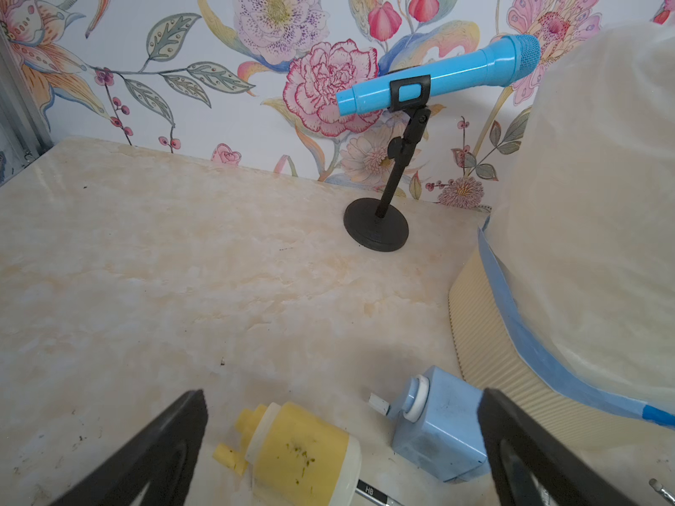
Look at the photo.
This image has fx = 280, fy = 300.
> Can you tell how far the surface at column 607, row 133 is from the camera, in inches?
Approximately 6.6 inches.
> Measure how far the surface at column 493, row 74 and the surface at column 76, row 226 are from each other. In inches, please.
About 20.4 inches, straight-line.
> The surface at column 493, row 74 is how far from the camera, in inches?
It's about 12.3 inches away.
> At what distance from the camera does the surface at column 92, row 386 appear, in inches?
Depth: 9.8 inches.
